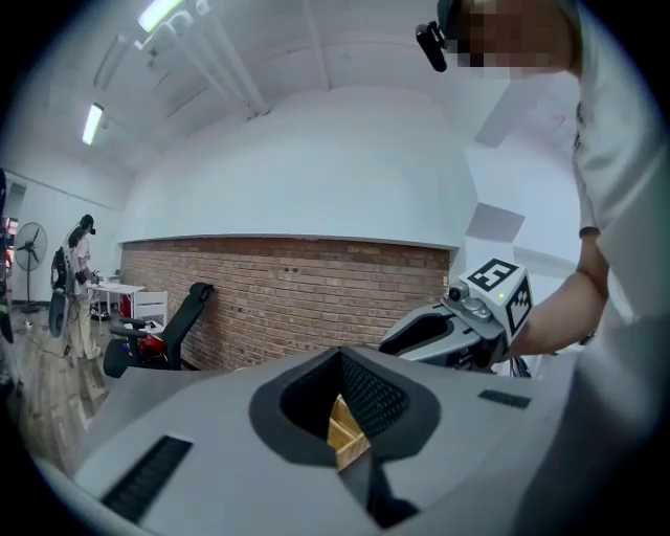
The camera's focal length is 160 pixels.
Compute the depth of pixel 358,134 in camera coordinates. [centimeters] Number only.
98.1
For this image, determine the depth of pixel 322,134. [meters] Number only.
1.026
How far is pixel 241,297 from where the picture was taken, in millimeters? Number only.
1147
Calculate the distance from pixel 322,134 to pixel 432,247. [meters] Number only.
1.178
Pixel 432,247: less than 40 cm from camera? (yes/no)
no
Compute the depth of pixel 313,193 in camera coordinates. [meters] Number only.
0.985
